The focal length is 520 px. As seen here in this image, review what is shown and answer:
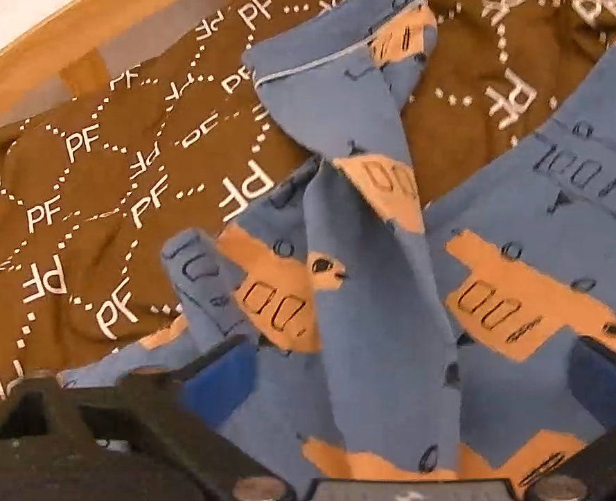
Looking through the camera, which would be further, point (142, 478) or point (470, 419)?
point (470, 419)

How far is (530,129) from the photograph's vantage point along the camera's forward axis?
243 millimetres

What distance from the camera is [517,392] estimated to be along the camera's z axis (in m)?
0.160

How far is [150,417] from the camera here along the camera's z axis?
83 millimetres

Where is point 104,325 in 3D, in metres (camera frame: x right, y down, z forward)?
(-0.112, 0.042, 0.264)

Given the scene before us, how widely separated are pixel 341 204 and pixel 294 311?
49 mm

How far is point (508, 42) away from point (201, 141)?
0.197m

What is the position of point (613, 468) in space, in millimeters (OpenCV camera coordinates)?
(40, 31, 56)

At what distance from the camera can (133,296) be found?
0.262 meters

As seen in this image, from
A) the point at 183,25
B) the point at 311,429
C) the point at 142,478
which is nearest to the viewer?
the point at 142,478

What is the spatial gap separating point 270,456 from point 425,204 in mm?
135

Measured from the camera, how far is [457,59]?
0.273m

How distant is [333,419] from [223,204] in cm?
13.1

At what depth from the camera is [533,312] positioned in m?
0.177

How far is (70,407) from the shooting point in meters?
0.082

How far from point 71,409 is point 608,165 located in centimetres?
22.5

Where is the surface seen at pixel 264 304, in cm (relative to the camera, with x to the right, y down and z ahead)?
(-1.9, 2.3, 22.0)

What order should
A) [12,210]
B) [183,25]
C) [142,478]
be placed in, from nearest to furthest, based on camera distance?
[142,478] < [12,210] < [183,25]

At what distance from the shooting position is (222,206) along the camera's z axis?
0.868 ft

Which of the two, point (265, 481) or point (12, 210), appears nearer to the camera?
point (265, 481)

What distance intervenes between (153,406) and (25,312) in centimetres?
23.8

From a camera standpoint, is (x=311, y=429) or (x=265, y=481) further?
(x=311, y=429)

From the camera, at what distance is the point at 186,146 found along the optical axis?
32.6 centimetres
